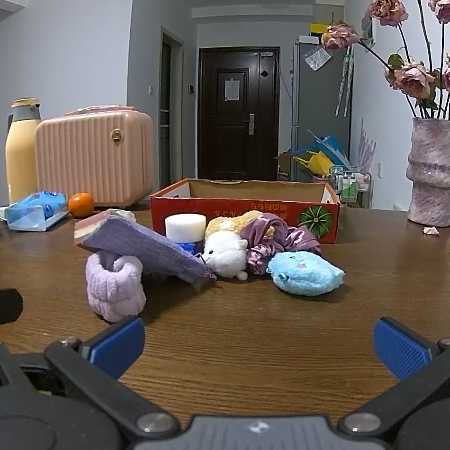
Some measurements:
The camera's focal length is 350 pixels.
Would moving the gripper rightward in the image take it from the fluffy blue plush toy toward the white plush animal?
no
Which direction, left or right, must x grow across the image so that the fluffy blue plush toy gets a smaller x than the white plush animal?
left
